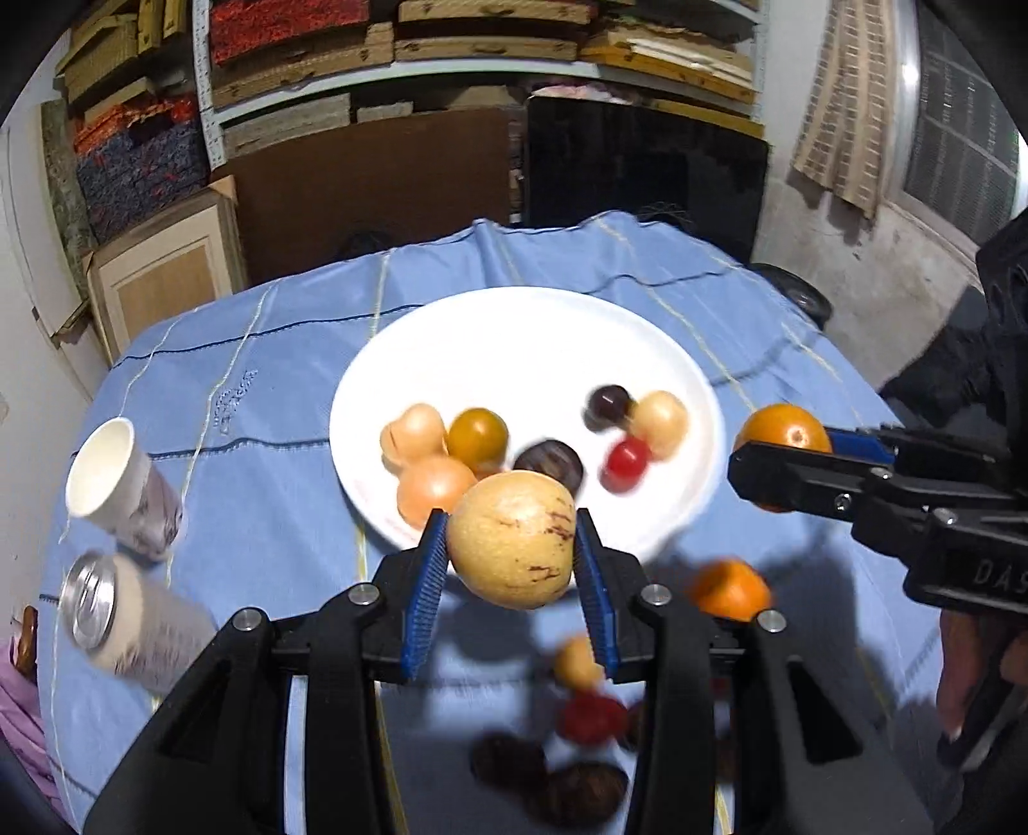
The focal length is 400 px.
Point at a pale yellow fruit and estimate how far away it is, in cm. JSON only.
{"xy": [512, 526], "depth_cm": 10.0}
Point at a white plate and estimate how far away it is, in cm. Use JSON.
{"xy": [526, 354], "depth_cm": 31.9}
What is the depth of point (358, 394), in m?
0.26
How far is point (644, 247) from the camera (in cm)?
47.8
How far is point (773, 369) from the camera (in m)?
0.31
